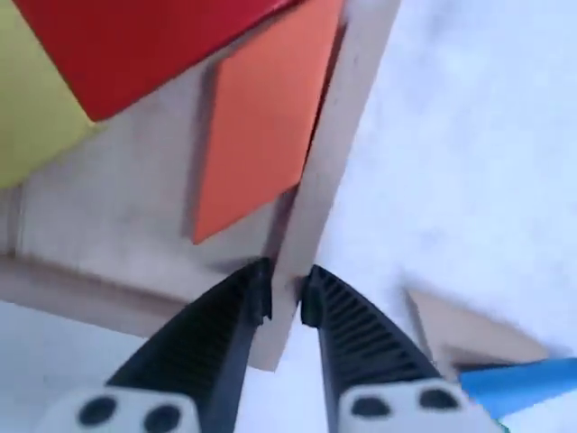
Which has more distance from the camera: pixel [136, 31] or pixel [474, 284]?

pixel [474, 284]

Work out how far pixel [474, 284] is from pixel [112, 339]. In inches, please. Number only.

4.5

Given pixel [403, 136] and pixel [112, 339], return the one closer to the camera.

pixel [403, 136]

How far apart are pixel [221, 212] and pixel [381, 54] in real space, point to point? In inches, please. Number only.

2.3

